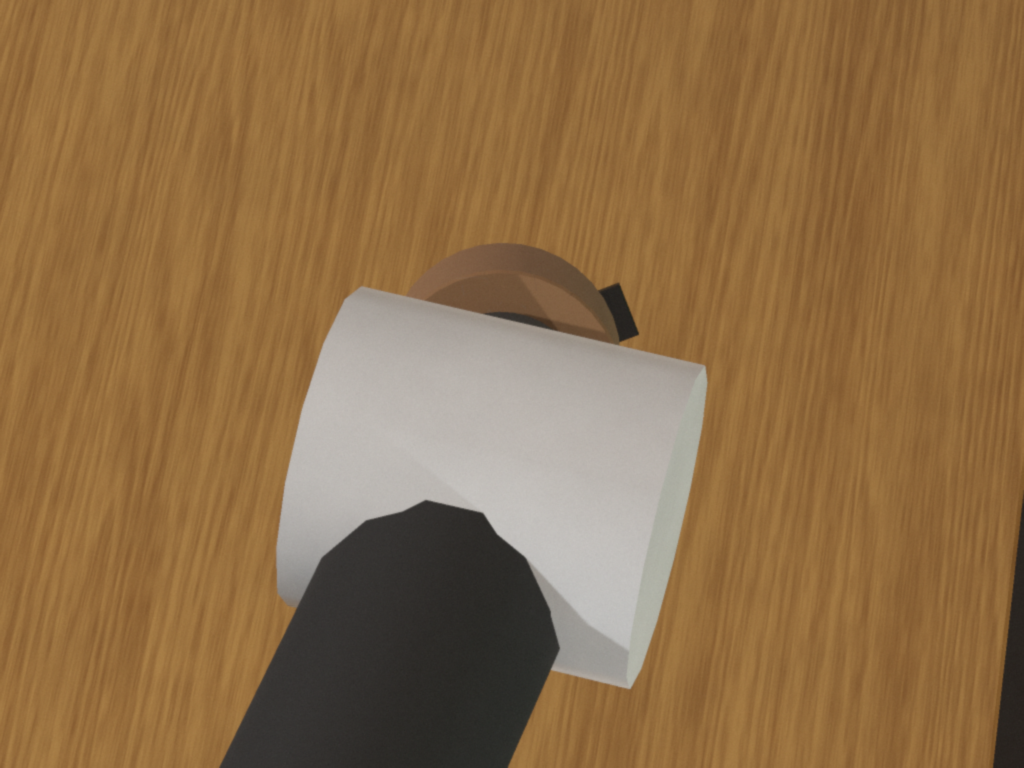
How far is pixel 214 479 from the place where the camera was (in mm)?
1697

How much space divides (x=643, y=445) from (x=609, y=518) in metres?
0.023

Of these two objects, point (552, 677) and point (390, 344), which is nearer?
point (390, 344)

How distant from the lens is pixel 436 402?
103.6 centimetres

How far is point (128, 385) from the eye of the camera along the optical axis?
1.720m

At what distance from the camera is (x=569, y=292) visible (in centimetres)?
121.8

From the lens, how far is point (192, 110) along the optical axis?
178.5 centimetres

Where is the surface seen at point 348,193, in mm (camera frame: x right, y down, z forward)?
(-78, -91, 1763)

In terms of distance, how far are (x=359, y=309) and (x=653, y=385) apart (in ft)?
0.287

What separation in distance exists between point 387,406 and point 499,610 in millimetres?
66

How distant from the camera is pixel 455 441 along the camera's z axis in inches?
40.59

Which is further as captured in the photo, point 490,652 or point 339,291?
point 339,291

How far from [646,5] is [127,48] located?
0.254 meters

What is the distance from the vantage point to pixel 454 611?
1.014 metres

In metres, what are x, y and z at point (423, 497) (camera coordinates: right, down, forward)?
(-0.025, 0.032, 1.031)

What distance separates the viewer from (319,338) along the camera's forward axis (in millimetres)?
1728

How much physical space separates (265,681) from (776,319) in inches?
29.21

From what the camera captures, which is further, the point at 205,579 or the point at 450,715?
the point at 205,579

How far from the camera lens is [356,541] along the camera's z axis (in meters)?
1.032

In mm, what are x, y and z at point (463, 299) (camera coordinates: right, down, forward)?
(-16, -28, 1218)

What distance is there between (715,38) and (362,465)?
79.9 cm
